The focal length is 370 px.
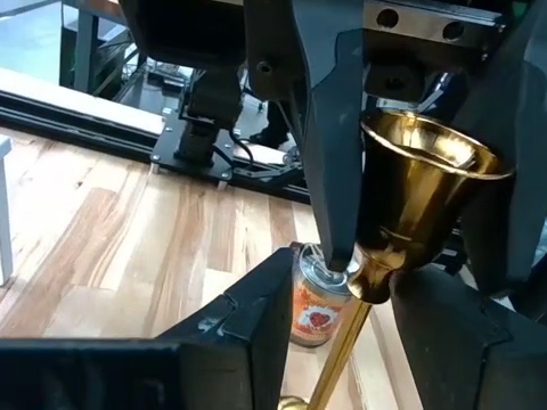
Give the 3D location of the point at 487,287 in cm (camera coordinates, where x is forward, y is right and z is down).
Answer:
(7.1, 4.4, 1.7)

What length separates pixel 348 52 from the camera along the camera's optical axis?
8.4 cm

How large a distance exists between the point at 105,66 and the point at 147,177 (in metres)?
1.452

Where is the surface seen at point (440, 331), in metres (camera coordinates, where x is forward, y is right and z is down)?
(0.070, 0.033, 0.025)

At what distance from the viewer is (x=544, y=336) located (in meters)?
0.055

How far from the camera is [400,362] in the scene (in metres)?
0.446

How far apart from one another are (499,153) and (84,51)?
5.705 feet

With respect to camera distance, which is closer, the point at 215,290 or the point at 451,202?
the point at 451,202

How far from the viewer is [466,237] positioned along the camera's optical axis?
0.083 m

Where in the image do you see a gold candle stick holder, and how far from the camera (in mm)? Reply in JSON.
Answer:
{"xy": [433, 171], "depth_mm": 68}

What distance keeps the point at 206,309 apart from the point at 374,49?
0.104 m

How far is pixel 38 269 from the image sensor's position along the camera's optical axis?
0.399 meters

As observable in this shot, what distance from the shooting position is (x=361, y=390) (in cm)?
39.7

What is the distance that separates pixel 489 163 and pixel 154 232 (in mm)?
468

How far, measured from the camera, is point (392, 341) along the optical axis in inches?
18.61

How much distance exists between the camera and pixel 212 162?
641 millimetres

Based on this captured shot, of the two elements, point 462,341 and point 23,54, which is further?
point 23,54

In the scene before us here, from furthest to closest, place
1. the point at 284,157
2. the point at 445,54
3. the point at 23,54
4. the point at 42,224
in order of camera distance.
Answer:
1. the point at 23,54
2. the point at 284,157
3. the point at 42,224
4. the point at 445,54
